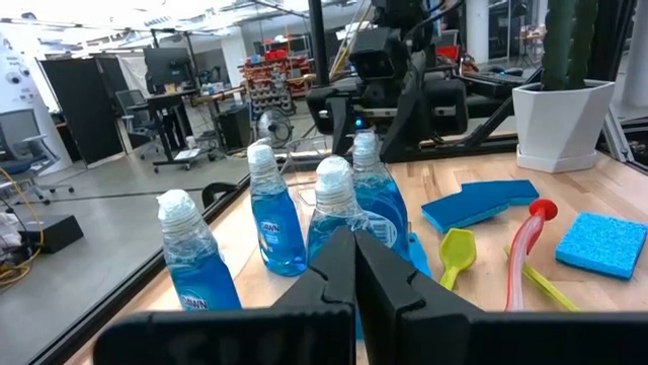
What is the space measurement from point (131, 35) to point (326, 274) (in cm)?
580.4

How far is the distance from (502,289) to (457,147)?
418mm

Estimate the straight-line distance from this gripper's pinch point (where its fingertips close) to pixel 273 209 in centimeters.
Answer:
25.3

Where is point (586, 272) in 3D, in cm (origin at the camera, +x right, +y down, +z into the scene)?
(26.3, 8.7, 32.8)

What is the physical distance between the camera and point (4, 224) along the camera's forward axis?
2.575 meters

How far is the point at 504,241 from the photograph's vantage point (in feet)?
1.300

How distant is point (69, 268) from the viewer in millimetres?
2253

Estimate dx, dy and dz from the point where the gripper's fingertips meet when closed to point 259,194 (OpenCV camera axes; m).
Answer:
(-0.081, -0.011, 0.238)

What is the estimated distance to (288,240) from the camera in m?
0.371

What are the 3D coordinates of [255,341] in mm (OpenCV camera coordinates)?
(-8, 17, 37)

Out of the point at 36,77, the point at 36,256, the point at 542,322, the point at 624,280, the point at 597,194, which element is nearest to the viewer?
the point at 542,322

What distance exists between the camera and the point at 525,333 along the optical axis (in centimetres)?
3.6

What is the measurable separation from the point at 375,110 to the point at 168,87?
4143 millimetres

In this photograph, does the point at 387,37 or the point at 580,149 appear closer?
the point at 387,37

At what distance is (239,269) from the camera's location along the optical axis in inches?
16.90

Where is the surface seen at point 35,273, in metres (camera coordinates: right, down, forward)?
(-2.031, 0.607, 2.266)

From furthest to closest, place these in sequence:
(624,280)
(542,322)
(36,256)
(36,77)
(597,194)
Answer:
(36,77) > (36,256) > (597,194) > (624,280) > (542,322)

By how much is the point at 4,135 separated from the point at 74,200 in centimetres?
94.5

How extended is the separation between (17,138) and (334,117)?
15.354 feet

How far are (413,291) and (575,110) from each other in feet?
1.876

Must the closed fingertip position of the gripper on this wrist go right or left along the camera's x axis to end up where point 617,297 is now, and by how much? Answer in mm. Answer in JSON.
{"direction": "right", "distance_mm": 252}

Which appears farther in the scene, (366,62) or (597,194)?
(597,194)

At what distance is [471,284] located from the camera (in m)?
0.341

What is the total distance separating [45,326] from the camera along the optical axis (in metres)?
1.717

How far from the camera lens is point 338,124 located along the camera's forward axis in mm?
340

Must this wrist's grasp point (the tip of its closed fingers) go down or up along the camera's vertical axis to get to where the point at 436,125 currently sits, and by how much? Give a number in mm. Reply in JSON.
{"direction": "up", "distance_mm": 82}
